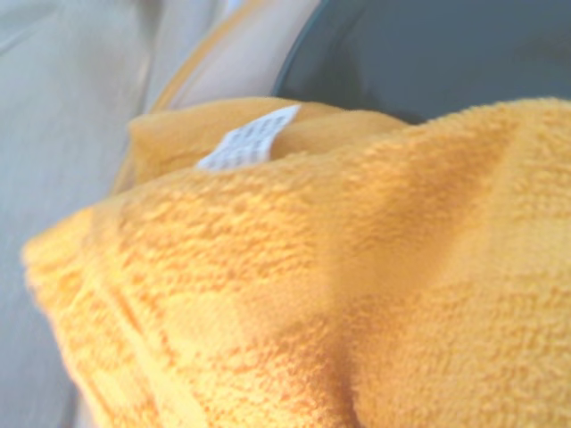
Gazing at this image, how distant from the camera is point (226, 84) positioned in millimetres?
173
